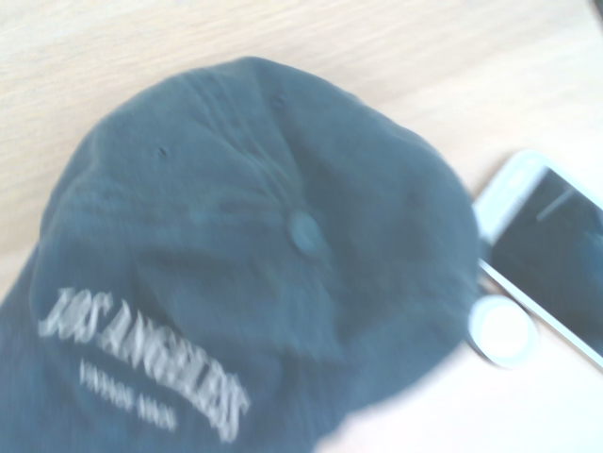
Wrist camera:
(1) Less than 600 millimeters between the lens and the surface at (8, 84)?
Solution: yep
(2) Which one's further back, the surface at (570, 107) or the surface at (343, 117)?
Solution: surface at (570, 107)
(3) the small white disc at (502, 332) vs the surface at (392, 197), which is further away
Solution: small white disc at (502, 332)
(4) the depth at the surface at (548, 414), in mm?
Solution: 303
